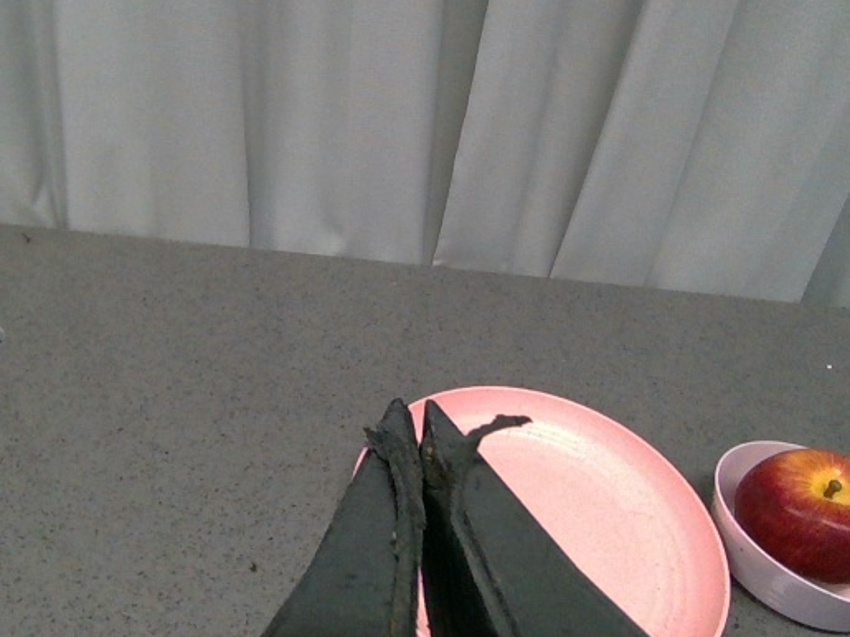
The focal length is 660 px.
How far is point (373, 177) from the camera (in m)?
0.671
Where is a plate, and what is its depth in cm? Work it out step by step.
Location: (613, 502)
Edges: (474, 388), (726, 608)
Span in the image = √((726 − 474)² + (608 − 388)²) = 335 px
Real span ≈ 20.5 cm
Distance = focal length × real span / span in the image = 660 × 20.5 / 335 = 40.4 cm
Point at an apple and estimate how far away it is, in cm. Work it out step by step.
Location: (802, 502)
Edges: (802, 449), (802, 576)
Span in the image = 576 − 449 = 127 px
Real span ≈ 7.5 cm
Distance = focal length × real span / span in the image = 660 × 7.5 / 127 = 39.0 cm
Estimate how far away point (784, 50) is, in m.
0.563
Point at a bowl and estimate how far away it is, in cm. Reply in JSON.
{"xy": [826, 606], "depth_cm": 36.4}
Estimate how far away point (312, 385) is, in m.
0.544
